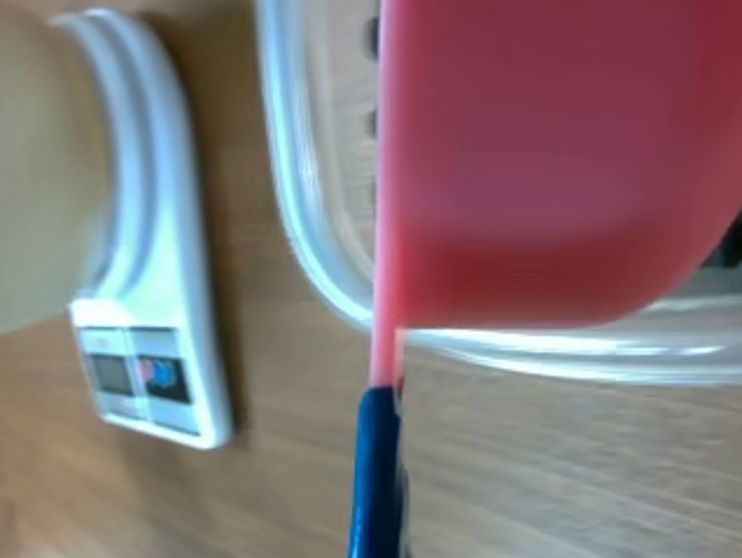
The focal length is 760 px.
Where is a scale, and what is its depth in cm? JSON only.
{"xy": [141, 316], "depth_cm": 38.7}
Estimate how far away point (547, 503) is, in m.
0.232
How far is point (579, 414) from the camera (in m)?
0.217
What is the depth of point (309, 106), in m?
0.177
